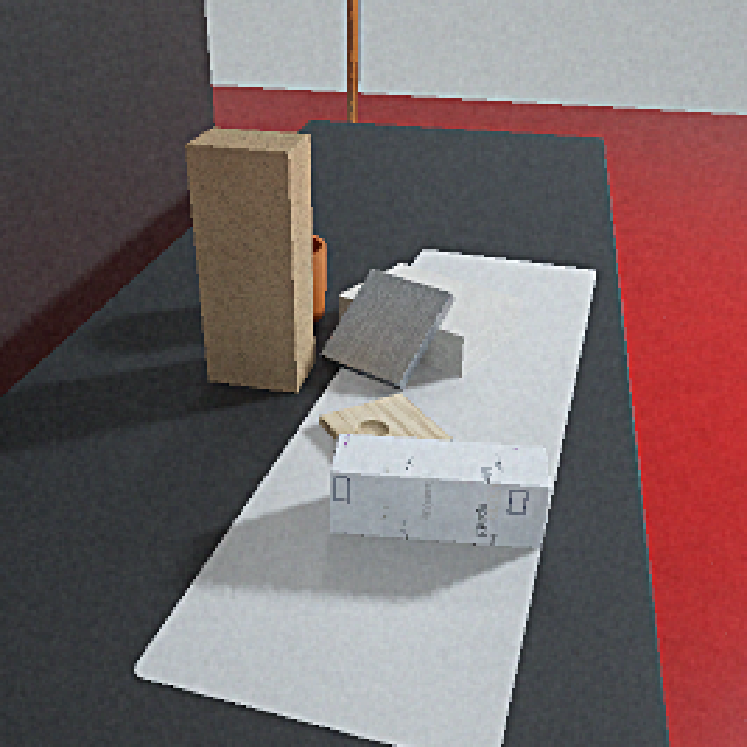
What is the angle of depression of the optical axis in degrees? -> 29°
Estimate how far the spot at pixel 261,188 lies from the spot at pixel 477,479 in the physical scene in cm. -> 27.5 cm
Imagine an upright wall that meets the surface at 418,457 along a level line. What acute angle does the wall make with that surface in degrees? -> 90°
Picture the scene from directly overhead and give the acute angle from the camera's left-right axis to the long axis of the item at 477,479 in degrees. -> 5°
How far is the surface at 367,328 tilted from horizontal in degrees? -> 37°
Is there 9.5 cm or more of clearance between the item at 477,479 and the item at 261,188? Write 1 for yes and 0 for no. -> 1
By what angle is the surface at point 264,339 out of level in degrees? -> 90°
